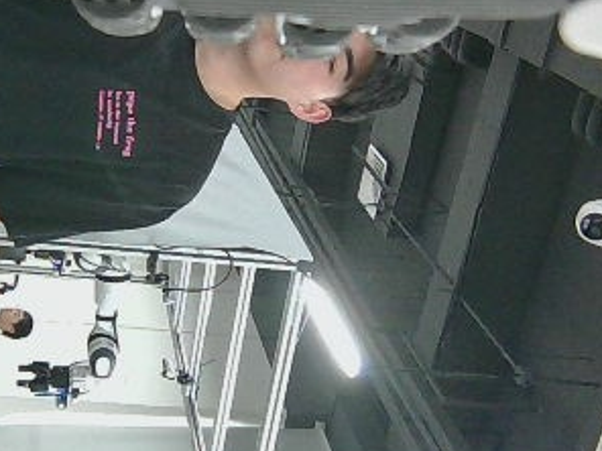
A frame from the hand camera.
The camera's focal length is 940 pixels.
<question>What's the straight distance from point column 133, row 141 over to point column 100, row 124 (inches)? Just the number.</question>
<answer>2.0</answer>
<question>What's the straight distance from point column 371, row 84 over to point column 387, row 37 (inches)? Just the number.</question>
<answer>44.3</answer>
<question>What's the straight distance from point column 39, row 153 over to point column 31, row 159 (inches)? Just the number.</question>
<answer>0.6</answer>
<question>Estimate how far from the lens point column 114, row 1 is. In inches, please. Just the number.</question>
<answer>5.5</answer>
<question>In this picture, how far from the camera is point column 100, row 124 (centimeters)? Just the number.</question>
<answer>124.6</answer>
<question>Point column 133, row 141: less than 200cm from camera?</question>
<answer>Yes.</answer>
